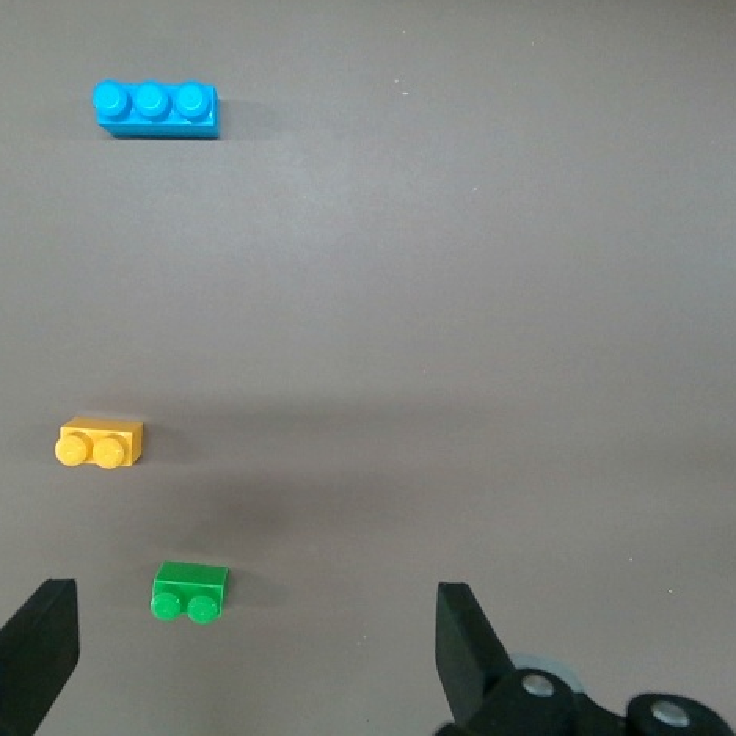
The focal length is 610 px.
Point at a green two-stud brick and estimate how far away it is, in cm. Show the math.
Position in the image: (187, 587)
Endpoints: (152, 590), (225, 596)
Span in pixels = √((225 − 152)² + (596 − 590)²) = 73 px
Physical span ≈ 6.6 cm
Depth = focal length × physical span / span in pixels = 610 × 6.6 / 73 = 55.2 cm
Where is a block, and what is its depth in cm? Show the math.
Position in the image: (131, 109)
Endpoints: (94, 109), (217, 109)
Span in pixels = 217 − 94 = 123 px
Physical span ≈ 9.4 cm
Depth = focal length × physical span / span in pixels = 610 × 9.4 / 123 = 46.6 cm
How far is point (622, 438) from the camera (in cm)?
56.6
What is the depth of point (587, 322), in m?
0.550
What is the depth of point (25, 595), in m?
0.579
